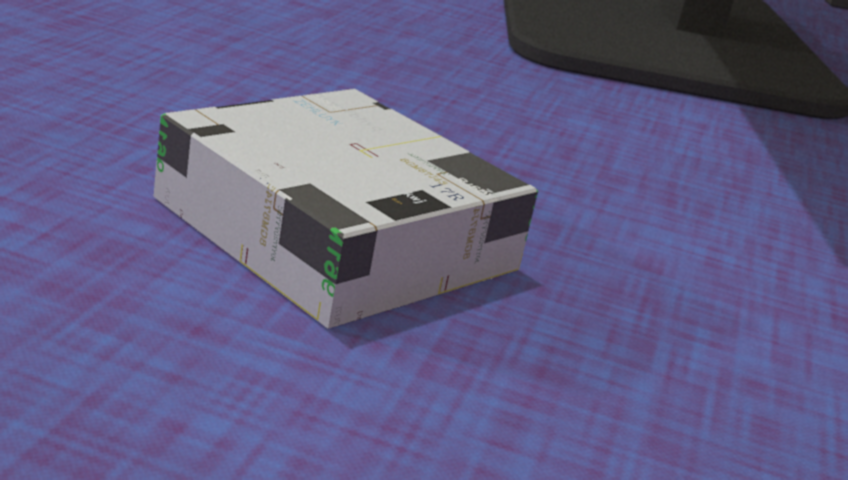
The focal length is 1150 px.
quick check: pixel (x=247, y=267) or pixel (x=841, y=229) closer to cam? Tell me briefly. Looks like pixel (x=247, y=267).
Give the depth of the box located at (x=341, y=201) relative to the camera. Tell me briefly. 296 millimetres, roughly.
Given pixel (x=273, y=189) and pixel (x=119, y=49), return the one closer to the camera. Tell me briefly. Going with pixel (x=273, y=189).
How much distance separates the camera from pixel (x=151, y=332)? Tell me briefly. The camera is 276 millimetres from pixel (x=151, y=332).
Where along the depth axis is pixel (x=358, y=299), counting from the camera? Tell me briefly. Pixel (x=358, y=299) sits about 294 millimetres away.
